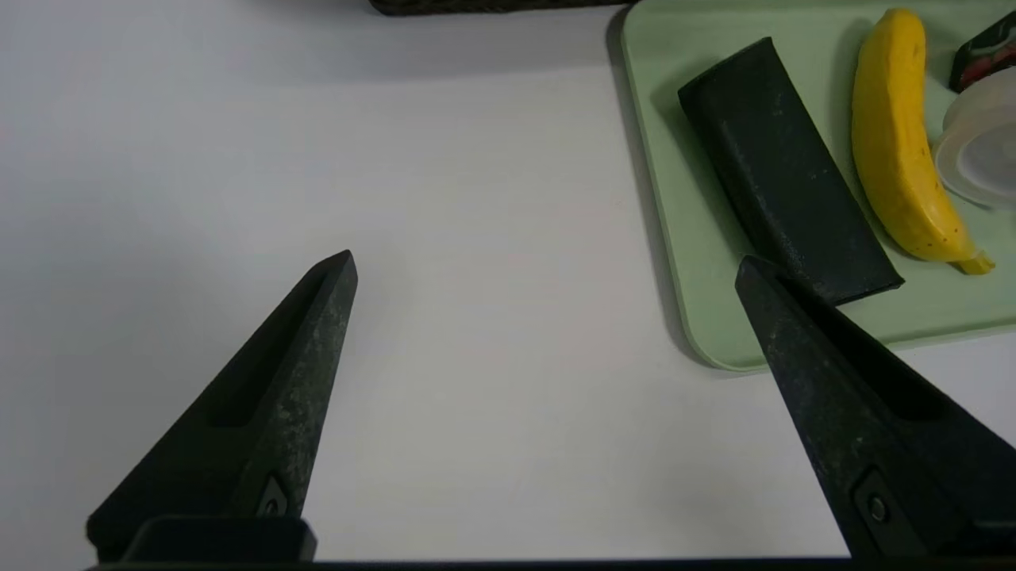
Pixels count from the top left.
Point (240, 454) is 22.7 centimetres above the table.
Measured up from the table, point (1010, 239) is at 0.0 centimetres.
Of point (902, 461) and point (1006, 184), point (902, 461) is higher.
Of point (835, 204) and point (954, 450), point (835, 204) is lower.
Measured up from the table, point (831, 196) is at 4.0 centimetres.
